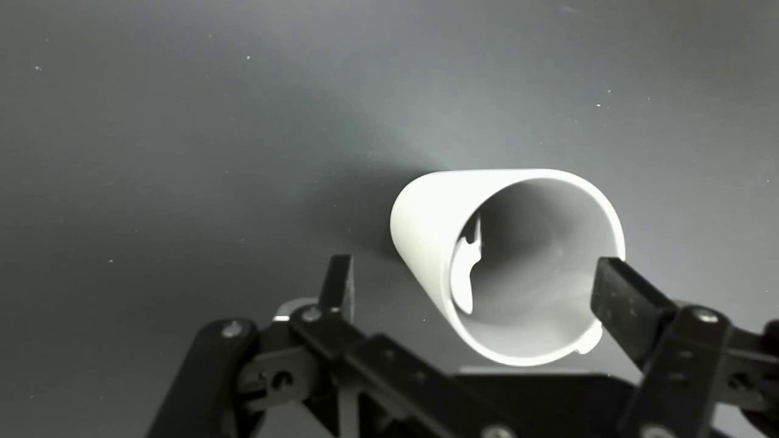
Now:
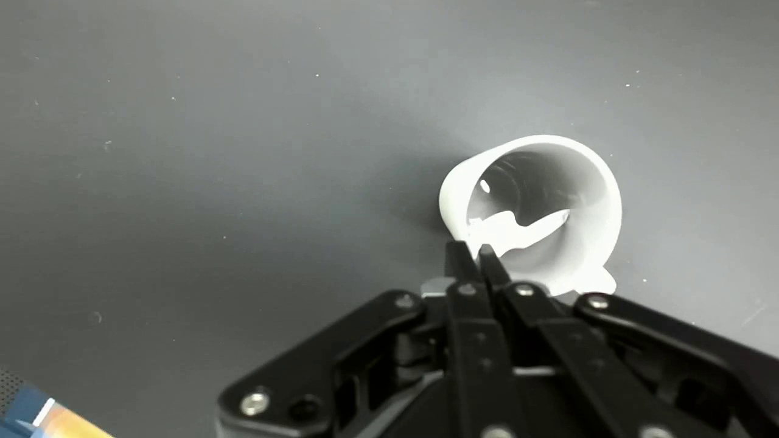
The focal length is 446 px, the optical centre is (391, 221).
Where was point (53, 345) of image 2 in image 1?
out of view
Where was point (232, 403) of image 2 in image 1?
on the gripper
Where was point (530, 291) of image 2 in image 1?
on the gripper
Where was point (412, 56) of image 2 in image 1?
[371, 47]
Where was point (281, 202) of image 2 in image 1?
[193, 214]
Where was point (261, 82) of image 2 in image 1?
[174, 57]
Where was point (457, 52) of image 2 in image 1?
[425, 49]
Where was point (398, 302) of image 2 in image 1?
on the gripper
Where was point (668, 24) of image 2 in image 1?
[644, 48]
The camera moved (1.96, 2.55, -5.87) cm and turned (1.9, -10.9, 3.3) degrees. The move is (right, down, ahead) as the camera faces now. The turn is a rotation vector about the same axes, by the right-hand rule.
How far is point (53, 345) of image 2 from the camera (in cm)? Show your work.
Same point in image 1: out of view, so can't triangulate
Depth by eye ≈ 35.7 cm
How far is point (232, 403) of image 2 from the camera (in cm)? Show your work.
Same point in image 1: it moves with the camera, so can't triangulate
Depth by eye ≈ 8.4 cm
